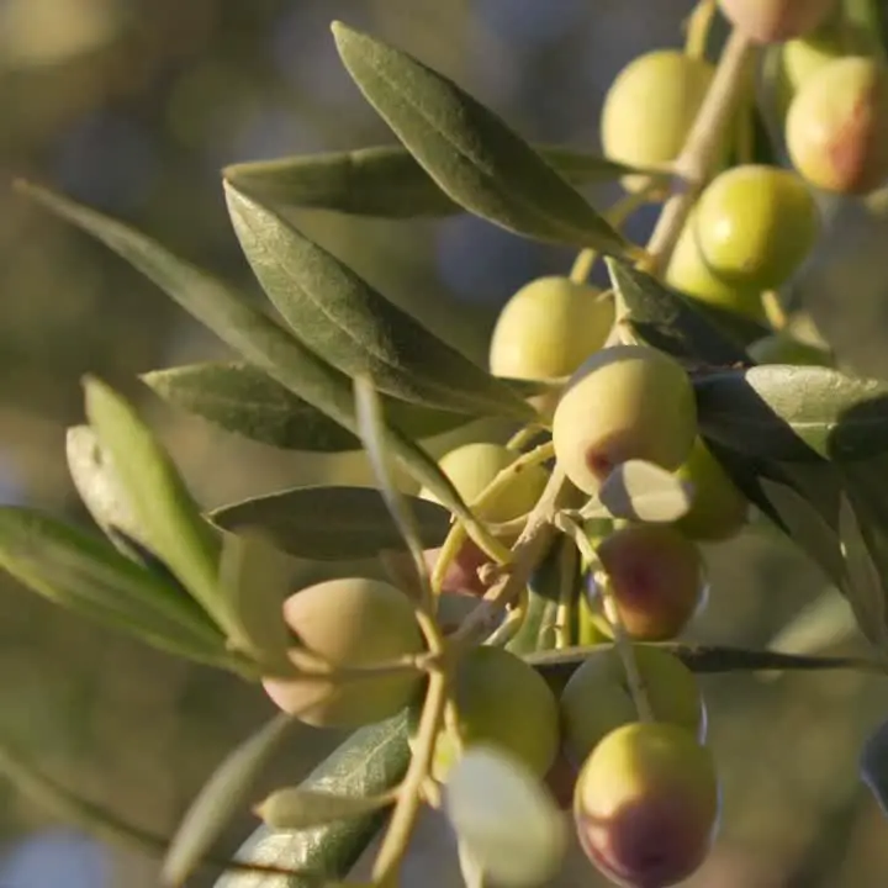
The distance between the lens and the small unripe olive at (349, 645) is 25.8 cm.
Looking through the camera, the point at (718, 502) is about 29.8 cm away.
The point at (611, 690) appears at a camera distance of 26.8 cm.
Relative to the camera, the point at (750, 401) sits at a depth of 28.3 cm.
The point at (225, 629) sits 25.2 cm from the camera.
Taking depth into account, the point at (225, 629) and the small unripe olive at (349, 645) are 1.3 cm apart.
